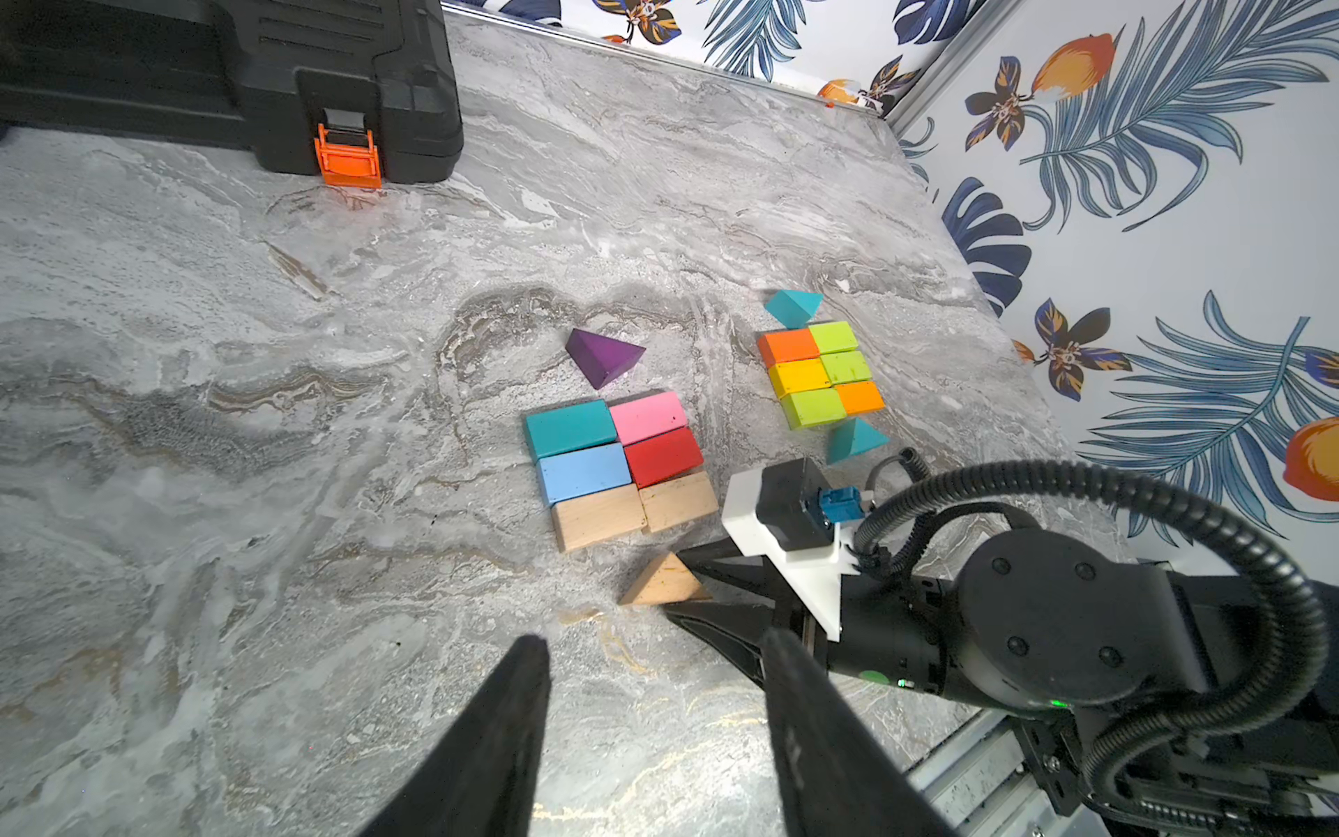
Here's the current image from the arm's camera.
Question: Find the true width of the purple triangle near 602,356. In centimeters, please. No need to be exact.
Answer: 5 cm.

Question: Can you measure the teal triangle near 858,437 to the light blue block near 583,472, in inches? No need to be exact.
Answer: 10 in.

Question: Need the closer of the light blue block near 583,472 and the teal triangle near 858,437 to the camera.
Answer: The light blue block.

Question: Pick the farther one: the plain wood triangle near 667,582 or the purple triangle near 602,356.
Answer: The purple triangle.

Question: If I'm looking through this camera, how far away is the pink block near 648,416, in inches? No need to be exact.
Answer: 14 in.

